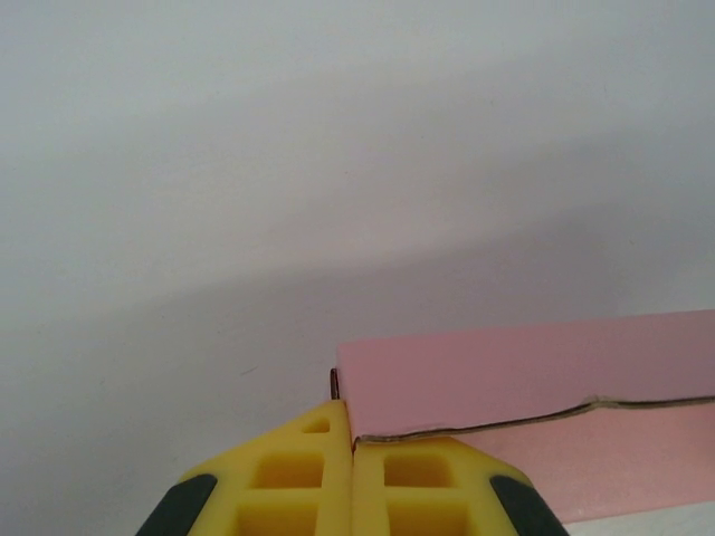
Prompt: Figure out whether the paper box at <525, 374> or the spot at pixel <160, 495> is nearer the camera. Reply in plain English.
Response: The paper box at <525, 374> is closer to the camera.

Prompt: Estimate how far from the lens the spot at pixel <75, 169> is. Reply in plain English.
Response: Maybe 22.0 cm.

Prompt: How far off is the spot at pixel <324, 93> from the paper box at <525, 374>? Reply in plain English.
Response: My estimate is 21.3 cm.

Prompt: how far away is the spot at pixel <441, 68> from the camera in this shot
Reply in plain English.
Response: 27.0 cm.

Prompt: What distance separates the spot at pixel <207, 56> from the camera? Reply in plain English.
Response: About 25.3 cm.

